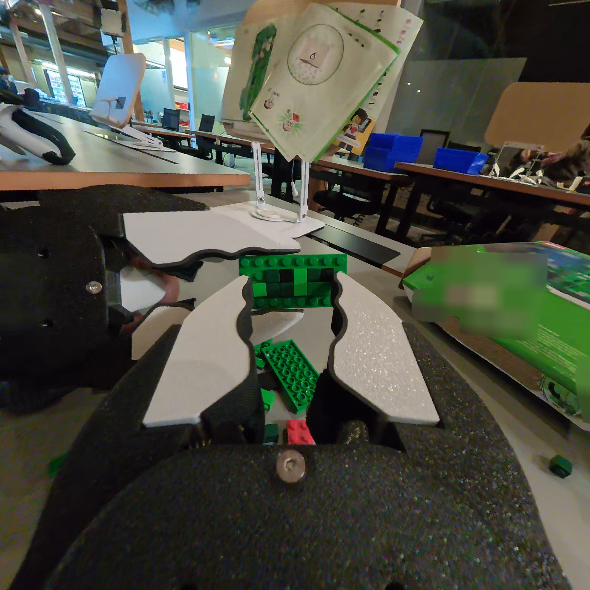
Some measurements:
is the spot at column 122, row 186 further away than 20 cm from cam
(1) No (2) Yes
1
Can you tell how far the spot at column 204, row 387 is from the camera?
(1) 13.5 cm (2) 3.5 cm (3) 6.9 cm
3
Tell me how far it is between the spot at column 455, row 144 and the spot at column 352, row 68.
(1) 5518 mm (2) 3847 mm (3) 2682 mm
3
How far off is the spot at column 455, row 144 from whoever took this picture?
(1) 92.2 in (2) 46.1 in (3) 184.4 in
1
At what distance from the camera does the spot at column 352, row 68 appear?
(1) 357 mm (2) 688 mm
1
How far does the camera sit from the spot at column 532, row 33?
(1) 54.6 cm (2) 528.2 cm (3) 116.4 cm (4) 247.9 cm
4
